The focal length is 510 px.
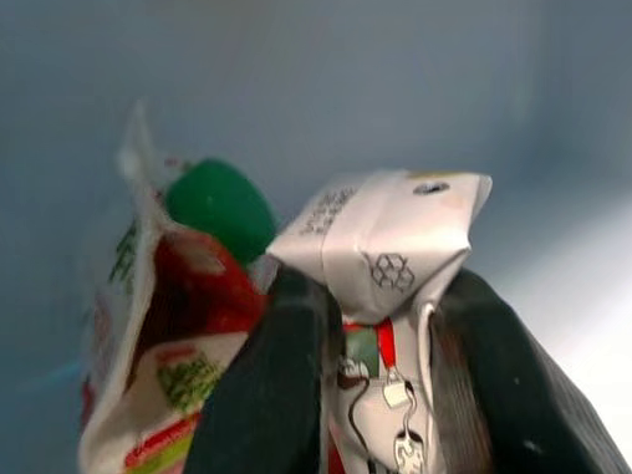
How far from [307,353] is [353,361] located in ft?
0.079

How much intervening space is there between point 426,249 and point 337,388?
31 mm

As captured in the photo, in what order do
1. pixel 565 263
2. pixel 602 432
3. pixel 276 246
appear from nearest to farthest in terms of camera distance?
pixel 602 432, pixel 276 246, pixel 565 263

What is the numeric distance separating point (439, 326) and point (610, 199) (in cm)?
24.7

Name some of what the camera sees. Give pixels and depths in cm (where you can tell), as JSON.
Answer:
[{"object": "green cap", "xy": [219, 203]}, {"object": "small white carton", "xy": [390, 237], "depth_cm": 7.7}]

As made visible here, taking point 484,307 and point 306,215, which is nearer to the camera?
point 484,307

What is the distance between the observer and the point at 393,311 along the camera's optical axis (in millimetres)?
85

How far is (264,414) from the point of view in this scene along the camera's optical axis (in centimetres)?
6.1

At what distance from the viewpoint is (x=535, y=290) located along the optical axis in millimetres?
228

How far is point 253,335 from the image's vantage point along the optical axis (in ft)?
0.233

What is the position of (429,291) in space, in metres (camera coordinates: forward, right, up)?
(0.077, 0.017, -0.008)

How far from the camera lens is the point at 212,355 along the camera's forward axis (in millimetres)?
99

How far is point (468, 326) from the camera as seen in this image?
68mm

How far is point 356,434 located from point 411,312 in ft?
0.081

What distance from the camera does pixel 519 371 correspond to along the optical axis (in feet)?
0.206

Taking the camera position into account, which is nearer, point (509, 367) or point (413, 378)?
point (509, 367)

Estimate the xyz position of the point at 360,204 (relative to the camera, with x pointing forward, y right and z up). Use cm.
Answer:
(9.0, 0.8, 0.6)

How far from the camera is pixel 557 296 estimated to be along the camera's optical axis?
0.224 meters
